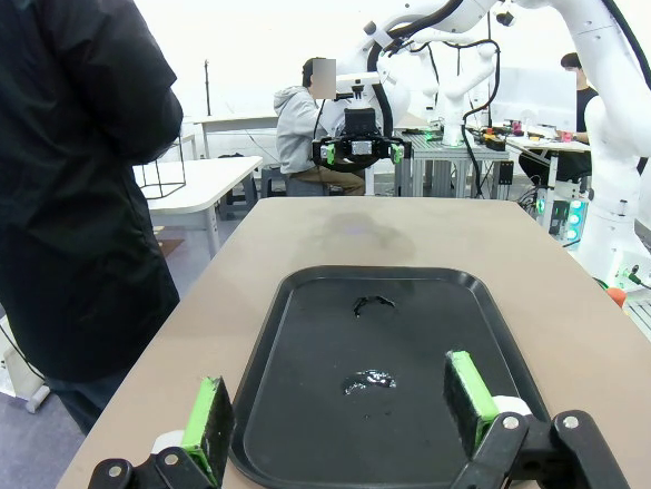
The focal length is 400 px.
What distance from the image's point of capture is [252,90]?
363.6 cm

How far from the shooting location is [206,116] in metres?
3.49

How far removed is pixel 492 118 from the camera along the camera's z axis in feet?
8.33

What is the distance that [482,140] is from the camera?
7.916 ft

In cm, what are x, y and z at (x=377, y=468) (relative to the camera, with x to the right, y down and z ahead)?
(4.0, 16.9, 27.1)

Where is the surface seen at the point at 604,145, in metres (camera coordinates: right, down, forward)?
(0.558, -0.200, 0.653)

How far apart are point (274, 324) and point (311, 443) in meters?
0.17

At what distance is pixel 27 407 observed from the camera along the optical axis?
4.081 feet

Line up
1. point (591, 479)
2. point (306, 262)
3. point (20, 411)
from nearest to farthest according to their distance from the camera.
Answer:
1. point (591, 479)
2. point (306, 262)
3. point (20, 411)

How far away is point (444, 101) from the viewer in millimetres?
2360

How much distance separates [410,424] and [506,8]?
118.20 inches

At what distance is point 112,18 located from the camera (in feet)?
1.13

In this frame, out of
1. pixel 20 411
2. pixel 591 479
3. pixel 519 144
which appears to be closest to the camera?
pixel 591 479

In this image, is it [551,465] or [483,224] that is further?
[483,224]

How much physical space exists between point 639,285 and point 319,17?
3506mm

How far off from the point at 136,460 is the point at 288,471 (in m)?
0.13

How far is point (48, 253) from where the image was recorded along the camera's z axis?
390 millimetres

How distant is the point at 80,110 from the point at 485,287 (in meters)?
0.54

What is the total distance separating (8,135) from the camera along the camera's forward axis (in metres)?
0.33

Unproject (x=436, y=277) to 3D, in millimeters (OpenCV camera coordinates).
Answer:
(152, 45, 537)

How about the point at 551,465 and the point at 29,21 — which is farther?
the point at 29,21

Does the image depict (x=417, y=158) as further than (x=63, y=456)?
Yes

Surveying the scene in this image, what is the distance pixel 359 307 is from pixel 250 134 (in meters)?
3.22
